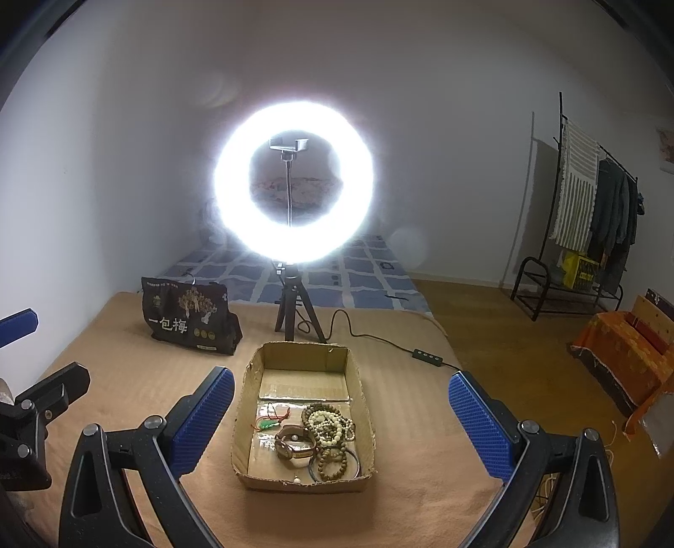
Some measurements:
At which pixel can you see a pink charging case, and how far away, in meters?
I can't see the pink charging case here.
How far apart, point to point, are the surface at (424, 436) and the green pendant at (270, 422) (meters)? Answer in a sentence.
Going straight from the surface at (424, 436) to the green pendant at (270, 422) covers 0.249 m.
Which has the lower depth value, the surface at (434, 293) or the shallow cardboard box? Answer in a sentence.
Comparing the surface at (434, 293) and the shallow cardboard box, the smaller distance from the camera belongs to the shallow cardboard box.
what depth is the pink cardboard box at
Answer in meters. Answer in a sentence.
I can't tell, because I don't see any pink cardboard box.
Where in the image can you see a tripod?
(290, 307)
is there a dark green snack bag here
yep
